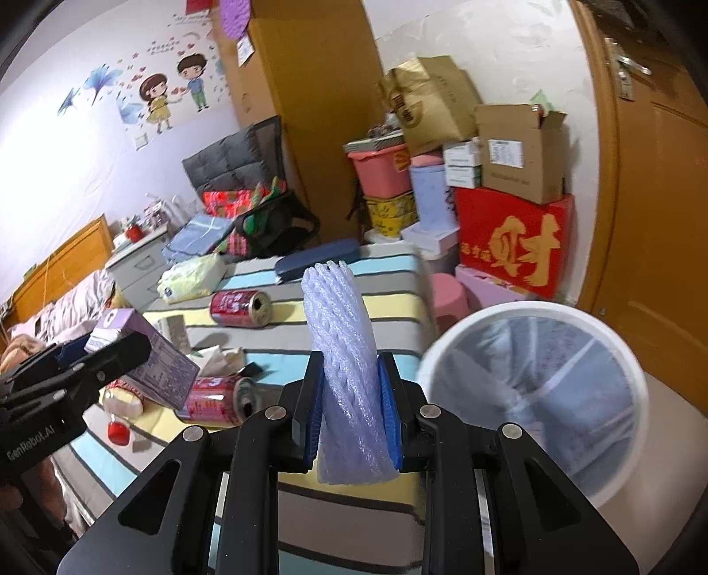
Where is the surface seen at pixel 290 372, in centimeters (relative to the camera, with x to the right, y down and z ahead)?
(-6.2, 8.5, 27.9)

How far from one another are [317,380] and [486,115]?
82.8 centimetres

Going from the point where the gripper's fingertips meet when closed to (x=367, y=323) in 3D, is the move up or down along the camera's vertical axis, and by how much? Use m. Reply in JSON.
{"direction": "up", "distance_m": 0.022}

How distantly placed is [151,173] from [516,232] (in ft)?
6.18

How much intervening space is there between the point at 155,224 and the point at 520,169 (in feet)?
5.29

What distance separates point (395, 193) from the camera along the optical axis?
102.1 cm

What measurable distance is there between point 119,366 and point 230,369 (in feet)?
0.61

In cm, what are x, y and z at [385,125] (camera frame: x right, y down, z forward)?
(15.9, -70.2, 98.0)

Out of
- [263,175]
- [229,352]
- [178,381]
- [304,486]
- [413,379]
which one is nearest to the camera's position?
[178,381]

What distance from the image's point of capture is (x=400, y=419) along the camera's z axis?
0.07 metres

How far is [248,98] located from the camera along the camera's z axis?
3.331ft

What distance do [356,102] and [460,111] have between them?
20.95 inches

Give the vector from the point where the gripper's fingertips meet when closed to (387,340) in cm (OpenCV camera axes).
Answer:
(4.1, 1.4, 15.7)

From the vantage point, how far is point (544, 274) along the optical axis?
67.9 cm

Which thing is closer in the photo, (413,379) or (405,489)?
(405,489)

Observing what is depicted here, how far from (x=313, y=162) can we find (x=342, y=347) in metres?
1.05

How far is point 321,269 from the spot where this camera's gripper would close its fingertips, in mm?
55

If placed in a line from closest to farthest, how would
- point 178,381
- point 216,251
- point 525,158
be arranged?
1. point 178,381
2. point 525,158
3. point 216,251

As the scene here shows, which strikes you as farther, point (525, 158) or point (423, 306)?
point (525, 158)

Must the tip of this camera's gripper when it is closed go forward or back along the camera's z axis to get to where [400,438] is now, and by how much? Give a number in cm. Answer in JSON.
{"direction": "back", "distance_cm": 6.0}

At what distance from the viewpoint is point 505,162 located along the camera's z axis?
60.8 cm

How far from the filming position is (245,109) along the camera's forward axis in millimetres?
1122

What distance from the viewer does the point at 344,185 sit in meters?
1.12

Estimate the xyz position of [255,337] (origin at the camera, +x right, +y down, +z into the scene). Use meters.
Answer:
(-0.121, 0.059, 0.343)

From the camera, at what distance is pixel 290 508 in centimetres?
15.6

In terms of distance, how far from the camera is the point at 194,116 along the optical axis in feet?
4.07

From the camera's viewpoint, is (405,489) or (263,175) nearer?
(405,489)
